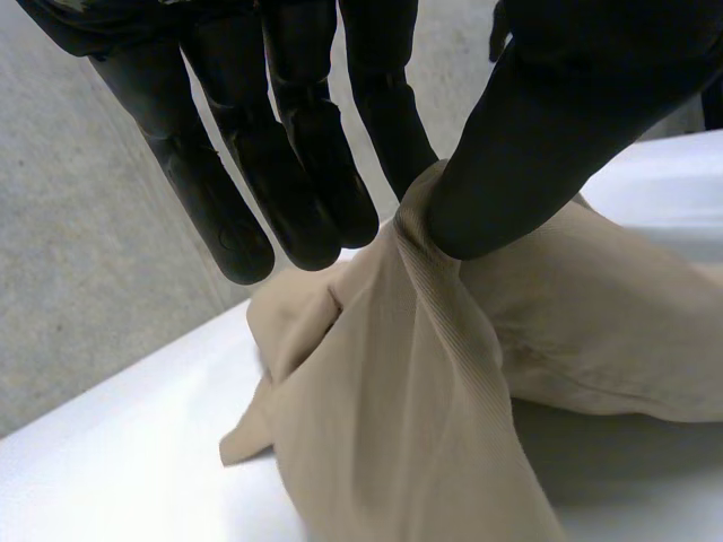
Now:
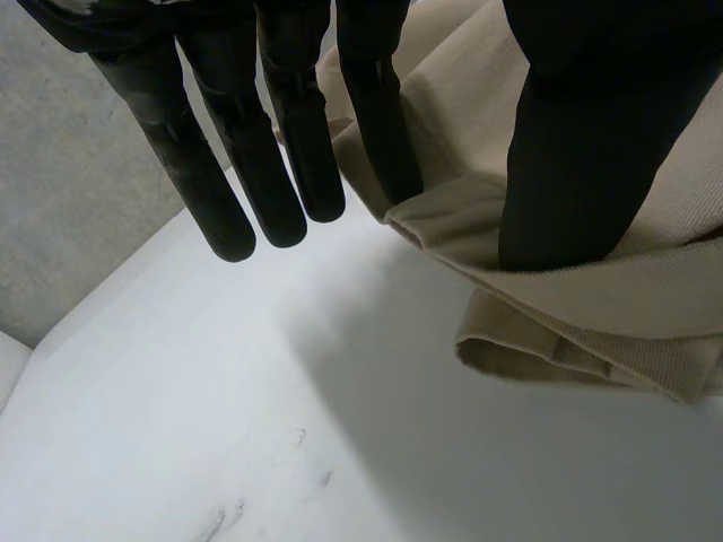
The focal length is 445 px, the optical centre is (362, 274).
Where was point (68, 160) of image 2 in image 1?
out of view
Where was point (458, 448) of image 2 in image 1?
out of view
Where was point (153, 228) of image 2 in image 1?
[8, 428]
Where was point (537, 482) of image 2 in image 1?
out of view
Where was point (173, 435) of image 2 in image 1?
out of view
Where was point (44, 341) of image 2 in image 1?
out of view
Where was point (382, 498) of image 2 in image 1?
out of view
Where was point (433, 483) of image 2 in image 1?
out of view
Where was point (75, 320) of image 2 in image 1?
out of view
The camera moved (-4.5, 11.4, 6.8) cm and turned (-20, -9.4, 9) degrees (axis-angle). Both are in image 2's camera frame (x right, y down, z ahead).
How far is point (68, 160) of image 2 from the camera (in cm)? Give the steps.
In image 1: out of view, so can't triangulate
Estimated depth ≈ 58.6 cm
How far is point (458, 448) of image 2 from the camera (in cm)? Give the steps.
In image 1: out of view, so can't triangulate
Estimated depth ≈ 12.9 cm
